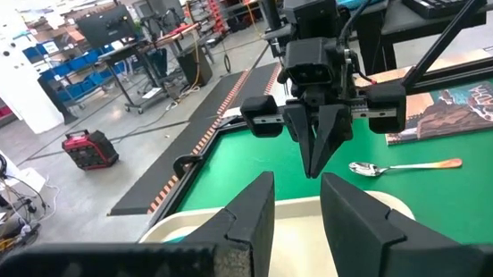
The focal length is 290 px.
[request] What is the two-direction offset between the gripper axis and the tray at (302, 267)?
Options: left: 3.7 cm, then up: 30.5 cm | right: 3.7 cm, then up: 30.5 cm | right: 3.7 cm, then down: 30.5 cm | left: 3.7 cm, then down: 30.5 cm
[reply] right: 3.7 cm, then down: 30.5 cm
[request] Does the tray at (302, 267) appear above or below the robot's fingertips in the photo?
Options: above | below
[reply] below
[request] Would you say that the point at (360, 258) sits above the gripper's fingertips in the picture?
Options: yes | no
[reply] no
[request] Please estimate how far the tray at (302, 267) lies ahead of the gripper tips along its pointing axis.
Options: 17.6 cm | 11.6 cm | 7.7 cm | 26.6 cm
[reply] 26.6 cm
